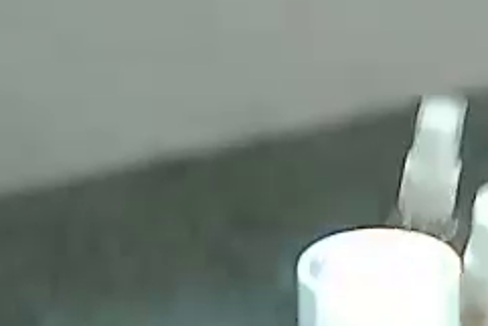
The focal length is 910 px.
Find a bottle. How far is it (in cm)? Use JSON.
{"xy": [432, 167], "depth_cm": 35.4}
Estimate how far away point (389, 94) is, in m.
0.568
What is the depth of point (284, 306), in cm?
48.6
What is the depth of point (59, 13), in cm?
49.1
